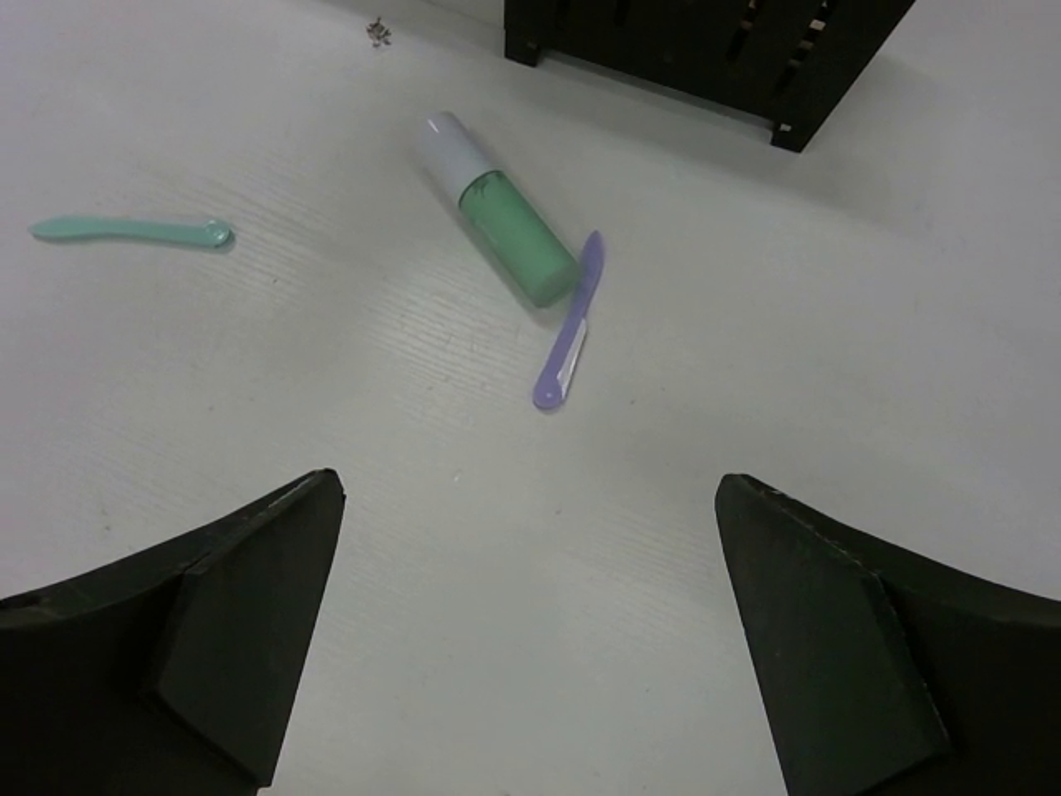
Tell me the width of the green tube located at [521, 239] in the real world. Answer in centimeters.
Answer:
2.9 cm
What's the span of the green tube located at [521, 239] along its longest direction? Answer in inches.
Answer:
2.9 in
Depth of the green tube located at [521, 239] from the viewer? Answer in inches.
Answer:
13.0 in
